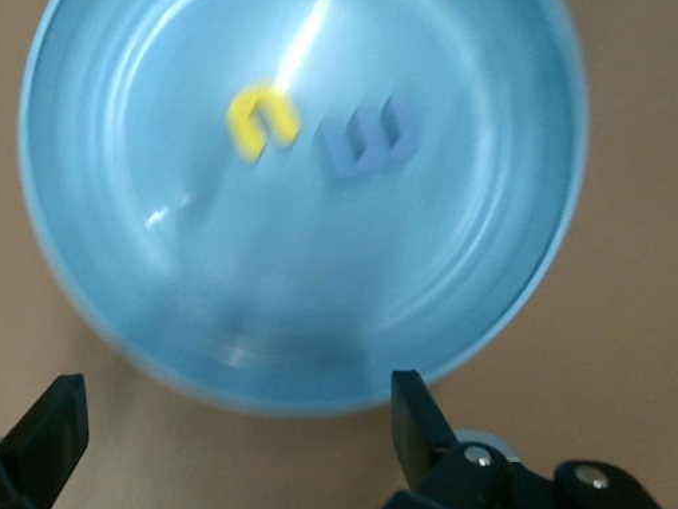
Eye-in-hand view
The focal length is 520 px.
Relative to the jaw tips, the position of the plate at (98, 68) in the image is higher.
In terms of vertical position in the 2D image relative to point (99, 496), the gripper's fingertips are further up.
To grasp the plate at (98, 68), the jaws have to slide left.
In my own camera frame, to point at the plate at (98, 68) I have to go up.
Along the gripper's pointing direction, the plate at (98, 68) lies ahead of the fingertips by 1.7 in.
